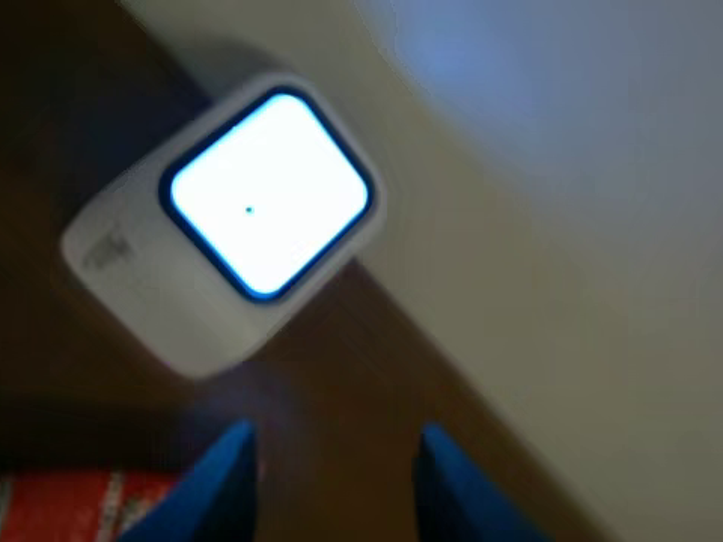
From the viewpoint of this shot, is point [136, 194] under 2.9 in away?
No.
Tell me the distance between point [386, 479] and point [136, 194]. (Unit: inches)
Estimated: 9.2 in.
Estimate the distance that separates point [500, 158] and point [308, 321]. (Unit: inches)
Looks like 5.8 in.
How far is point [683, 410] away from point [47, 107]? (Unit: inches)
Approximately 15.8 in.
